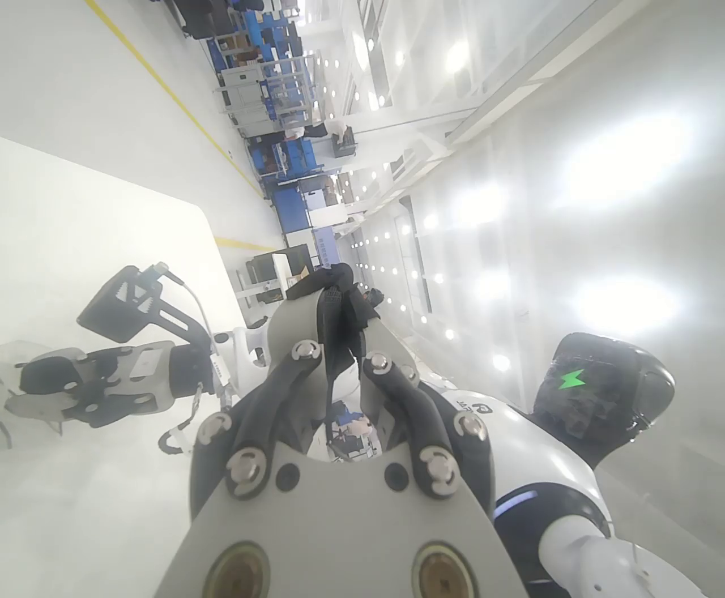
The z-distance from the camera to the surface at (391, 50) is 182.4 inches.
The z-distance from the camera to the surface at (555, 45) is 112.5 inches.
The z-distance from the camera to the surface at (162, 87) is 94.0 inches.
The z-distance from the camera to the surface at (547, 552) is 13.8 inches.
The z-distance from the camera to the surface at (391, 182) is 241.3 inches.
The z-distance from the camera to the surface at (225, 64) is 165.5 inches.
